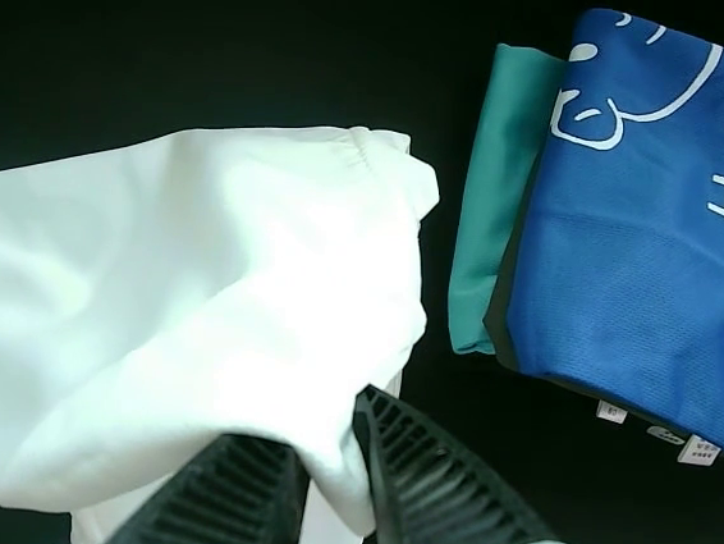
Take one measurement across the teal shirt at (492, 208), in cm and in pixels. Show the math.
Actual size ~ 14.4 cm
Endpoints: (457, 353), (532, 49)
Apparent size = sqrt((532 - 457)**2 + (353 - 49)**2) = 313 px
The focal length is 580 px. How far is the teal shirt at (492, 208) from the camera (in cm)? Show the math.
Distance = focal length * actual size / apparent size = 580 * 14.4 / 313 = 26.7 cm
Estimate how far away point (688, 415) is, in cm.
19.7
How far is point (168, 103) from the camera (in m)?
0.262
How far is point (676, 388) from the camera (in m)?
0.197
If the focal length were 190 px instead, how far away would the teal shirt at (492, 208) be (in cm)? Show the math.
Distance = focal length * actual size / apparent size = 190 * 14.4 / 313 = 8.7 cm
